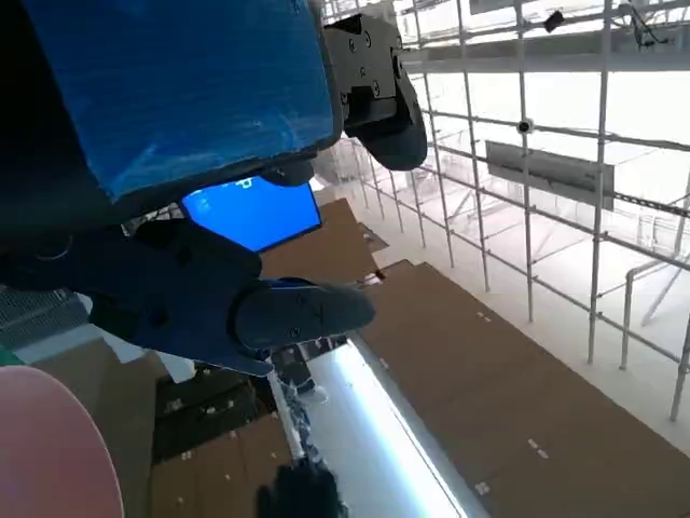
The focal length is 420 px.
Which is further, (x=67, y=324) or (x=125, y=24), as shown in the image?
(x=67, y=324)

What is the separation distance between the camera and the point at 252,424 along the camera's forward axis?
8.758ft

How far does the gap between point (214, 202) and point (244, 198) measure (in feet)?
0.276

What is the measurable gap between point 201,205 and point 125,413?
1.866 m

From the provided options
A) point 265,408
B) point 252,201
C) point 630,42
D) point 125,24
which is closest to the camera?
point 125,24

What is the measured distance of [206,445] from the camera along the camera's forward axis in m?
2.561

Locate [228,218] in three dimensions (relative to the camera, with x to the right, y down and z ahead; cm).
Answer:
(-33.1, -12.4, 121.2)

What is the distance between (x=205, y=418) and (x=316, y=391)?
2.625ft

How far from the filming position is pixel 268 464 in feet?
7.849

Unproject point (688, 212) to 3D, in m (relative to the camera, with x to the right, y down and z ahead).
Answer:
(1.789, -0.258, 2.172)

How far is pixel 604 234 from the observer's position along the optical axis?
8.687ft

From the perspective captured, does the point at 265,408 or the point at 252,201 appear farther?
the point at 265,408

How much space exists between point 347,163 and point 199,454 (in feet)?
13.165

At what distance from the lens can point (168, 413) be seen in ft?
9.284

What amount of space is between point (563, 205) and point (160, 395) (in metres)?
3.126

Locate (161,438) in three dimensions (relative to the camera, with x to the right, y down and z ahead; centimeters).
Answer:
(-115.0, 111.4, 264.5)

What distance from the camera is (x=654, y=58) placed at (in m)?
1.899

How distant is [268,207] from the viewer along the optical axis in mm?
1235

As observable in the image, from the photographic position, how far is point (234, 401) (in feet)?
9.408

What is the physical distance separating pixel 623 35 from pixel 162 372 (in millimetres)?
3568

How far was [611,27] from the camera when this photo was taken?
203.7 centimetres

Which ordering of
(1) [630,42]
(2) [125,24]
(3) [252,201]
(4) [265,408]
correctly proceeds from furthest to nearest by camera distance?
1. (4) [265,408]
2. (1) [630,42]
3. (3) [252,201]
4. (2) [125,24]

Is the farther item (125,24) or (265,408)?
(265,408)
